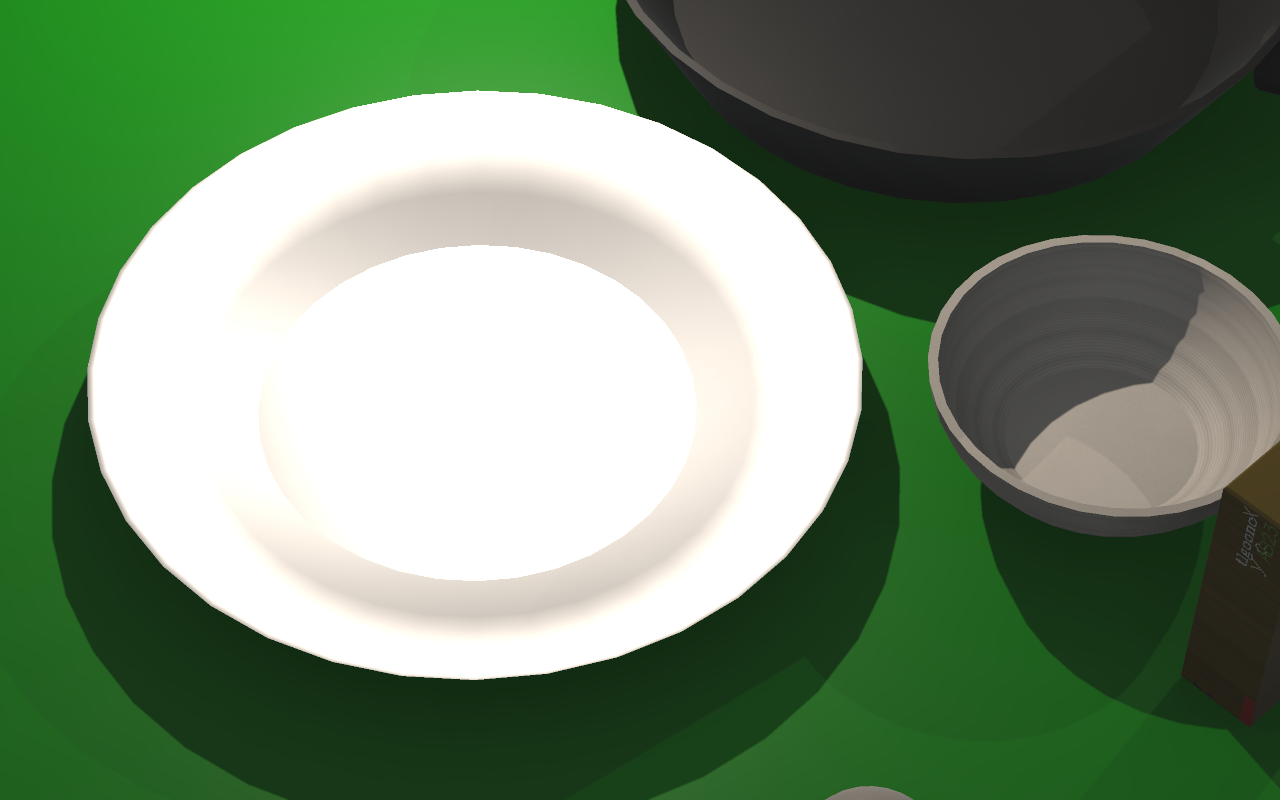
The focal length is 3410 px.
(1) Check whether the distance from the camera to the plate seen at [474, 385] is below 200 cm.
(1) No
(2) Yes
Solution: 2
(2) Need depth of the bowl seen at [1107, 382] from the camera.
(1) 105.0 cm
(2) 419.2 cm
(3) 264.2 cm
(4) 166.6 cm
Solution: 1
(3) From where this photo was taken, how far away is point [925, 126]?
(1) 311.1 cm
(2) 112.0 cm
(3) 518.4 cm
(4) 186.7 cm
Solution: 2
(4) Less than 70 cm from the camera: is that where point [644, 274] is?
(1) No
(2) Yes
Solution: 1
(5) Tell me how far into the scene point [196, 69] sits, measured from the camera.
(1) 53.3 cm
(2) 113.9 cm
(3) 77.9 cm
Solution: 2
